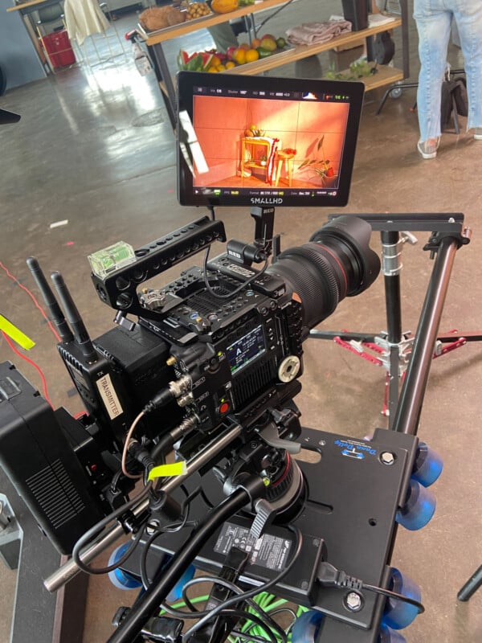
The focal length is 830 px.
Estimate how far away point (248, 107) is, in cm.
173.0
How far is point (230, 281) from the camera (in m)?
1.560
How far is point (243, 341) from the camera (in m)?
1.484
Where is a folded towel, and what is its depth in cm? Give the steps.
Location: (316, 32)
Endpoints: (287, 38), (351, 26)
Size in the image = √((351 − 287)² + (38 − 26)²) = 65 px
Physical size ≈ 33.7 cm
Depth = focal length × physical size ÷ size in the image = 830 × 33.7 ÷ 65 = 430.3 cm
